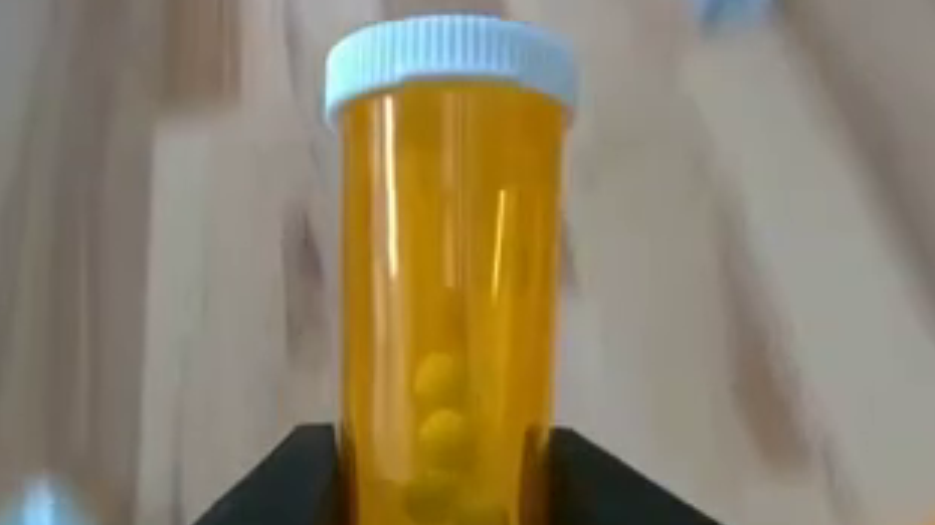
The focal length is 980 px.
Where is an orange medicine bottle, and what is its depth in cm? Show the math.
Position in the image: (453, 85)
Endpoints: (345, 350), (553, 350)
Span in the image = 553 - 345 = 208 px
Real span: about 2.0 cm
Depth = focal length * real span / span in the image = 980 * 2.0 / 208 = 9.4 cm
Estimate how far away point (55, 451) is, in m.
0.28
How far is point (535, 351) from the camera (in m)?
0.09
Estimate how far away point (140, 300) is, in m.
0.30
